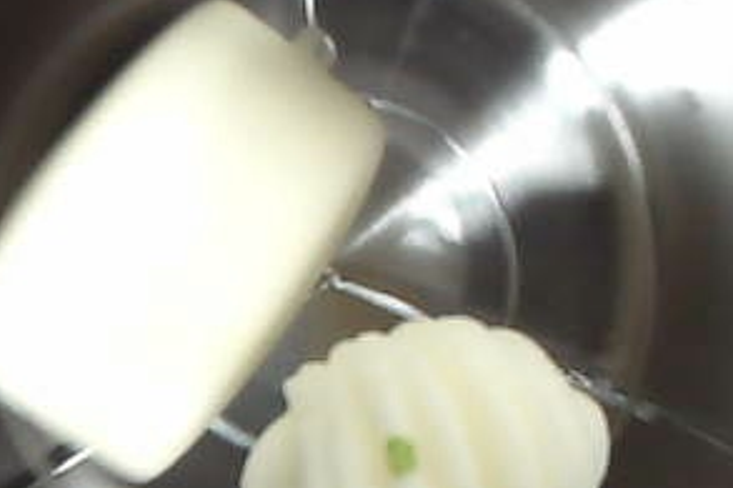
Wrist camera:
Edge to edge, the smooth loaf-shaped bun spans four centimetres.
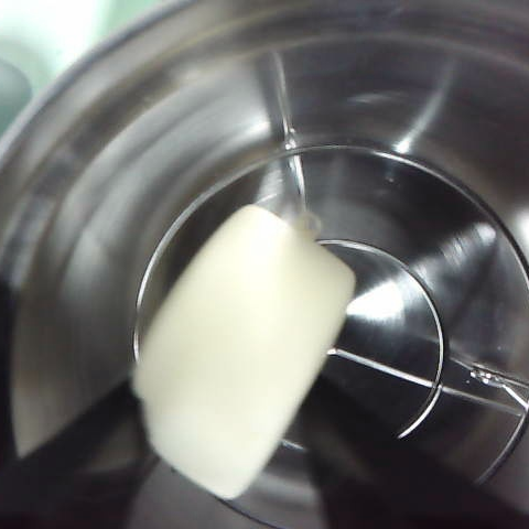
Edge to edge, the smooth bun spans four centimetres.
